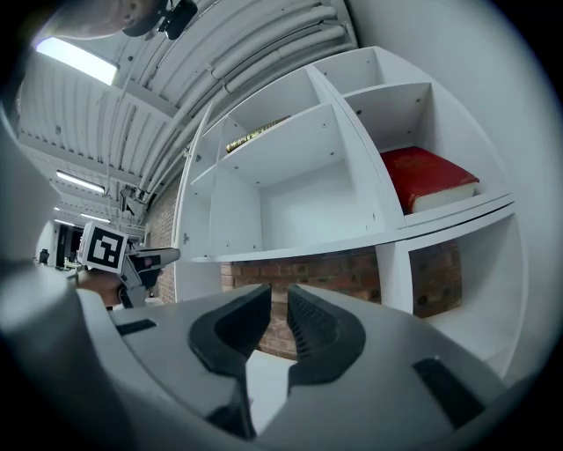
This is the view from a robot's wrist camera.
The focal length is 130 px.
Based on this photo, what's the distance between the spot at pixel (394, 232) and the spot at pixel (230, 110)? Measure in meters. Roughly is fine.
My estimate is 1.46 meters.

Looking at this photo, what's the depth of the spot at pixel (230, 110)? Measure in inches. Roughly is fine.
38 inches from the camera.

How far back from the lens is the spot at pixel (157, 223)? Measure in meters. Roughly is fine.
Around 1.73 meters.

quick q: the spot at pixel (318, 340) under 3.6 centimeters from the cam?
No.

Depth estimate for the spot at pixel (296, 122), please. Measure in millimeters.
Maybe 296 millimeters.

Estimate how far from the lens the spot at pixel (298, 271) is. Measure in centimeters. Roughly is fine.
Estimated at 52 centimeters.

